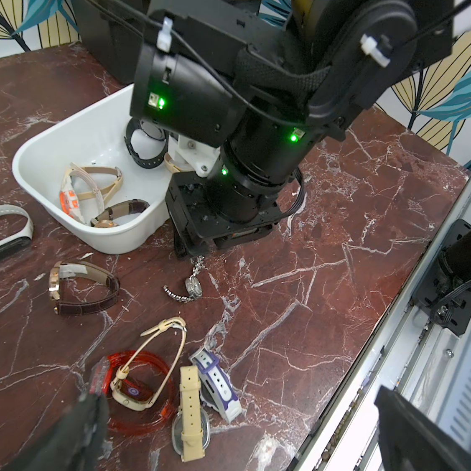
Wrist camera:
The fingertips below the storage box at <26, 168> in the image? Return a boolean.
true

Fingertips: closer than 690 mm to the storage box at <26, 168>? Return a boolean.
true

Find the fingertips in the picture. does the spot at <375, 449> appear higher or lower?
lower

